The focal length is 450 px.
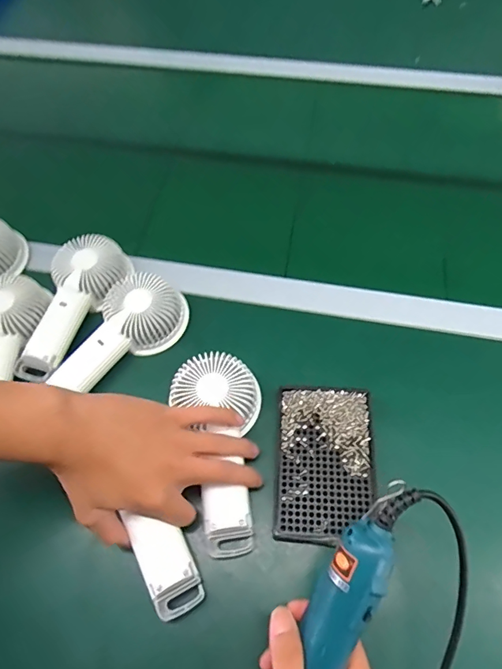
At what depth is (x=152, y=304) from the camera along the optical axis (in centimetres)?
46.4

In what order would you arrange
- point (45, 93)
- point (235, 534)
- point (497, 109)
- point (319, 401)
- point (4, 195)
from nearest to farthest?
point (235, 534) < point (319, 401) < point (45, 93) < point (497, 109) < point (4, 195)

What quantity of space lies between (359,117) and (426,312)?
1.316 feet

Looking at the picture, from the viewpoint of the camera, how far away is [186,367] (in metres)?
0.430

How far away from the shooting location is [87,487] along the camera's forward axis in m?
0.328

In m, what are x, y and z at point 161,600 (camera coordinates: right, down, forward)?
(-0.071, 0.210, 0.351)

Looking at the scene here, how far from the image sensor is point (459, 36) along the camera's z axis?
0.857 meters

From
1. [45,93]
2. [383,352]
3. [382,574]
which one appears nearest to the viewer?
[382,574]

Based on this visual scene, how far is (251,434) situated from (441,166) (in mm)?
639

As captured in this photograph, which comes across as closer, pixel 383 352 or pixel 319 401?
pixel 319 401

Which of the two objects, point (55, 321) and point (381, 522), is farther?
point (55, 321)

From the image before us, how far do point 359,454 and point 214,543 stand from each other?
150mm

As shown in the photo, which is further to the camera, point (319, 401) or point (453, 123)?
point (453, 123)

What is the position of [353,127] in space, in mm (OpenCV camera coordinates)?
(168, -339, 729)

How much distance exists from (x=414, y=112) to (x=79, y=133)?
1.856 feet

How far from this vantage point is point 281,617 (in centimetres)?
30.8

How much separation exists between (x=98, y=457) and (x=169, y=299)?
7.72 inches

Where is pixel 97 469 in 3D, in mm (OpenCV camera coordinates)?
(-112, 99, 325)

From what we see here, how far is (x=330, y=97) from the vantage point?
69.5 centimetres

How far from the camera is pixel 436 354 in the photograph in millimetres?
481

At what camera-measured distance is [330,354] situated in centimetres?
46.9

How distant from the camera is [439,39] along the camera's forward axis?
0.872m

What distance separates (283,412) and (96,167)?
27.70 inches
